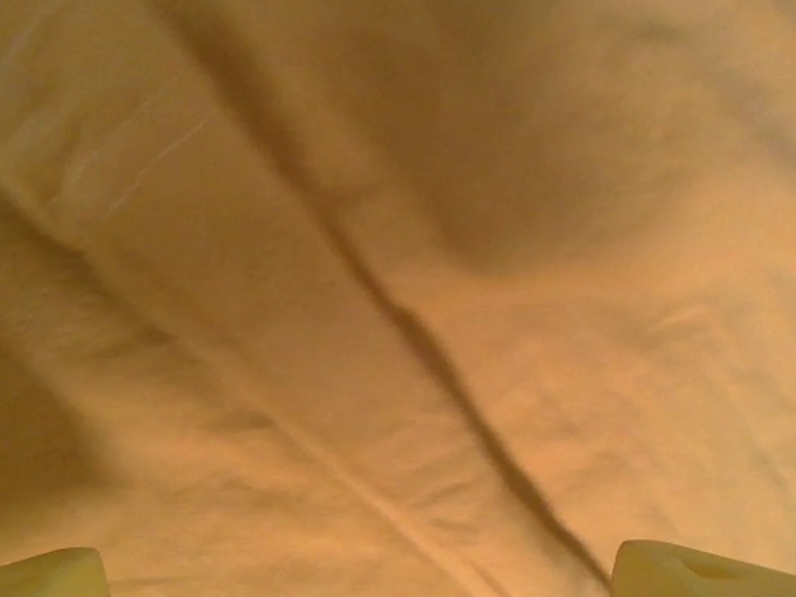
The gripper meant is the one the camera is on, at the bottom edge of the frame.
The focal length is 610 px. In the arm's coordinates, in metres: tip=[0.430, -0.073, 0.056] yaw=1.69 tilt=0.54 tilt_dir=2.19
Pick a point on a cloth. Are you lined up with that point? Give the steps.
Cloth: at (353, 302)
Where the gripper would land: (269, 481)
Gap right in the picture ≈ 0.021 m
Gap up in the picture ≈ 0.037 m
Picture right, in the arm's axes = (cos(yaw), sin(yaw)) = (cos(1.69), sin(1.69)) = (-0.119, 0.993)
Picture up, in the arm's axes = (-sin(yaw), cos(yaw)) = (-0.993, -0.119)
Move = gap right × picture right + gap up × picture up = 0.021 × (-0.119, 0.993) + 0.037 × (-0.993, -0.119) = (-0.039, 0.016) m
New position = tip + move = (0.430, -0.073) + (-0.039, 0.016) = (0.391, -0.057) m
Length of the move = √((-0.039)² + 0.016²) = 0.042 m
Lined up (within 0.02 m)? 0.042 ≥ 0.02, so no
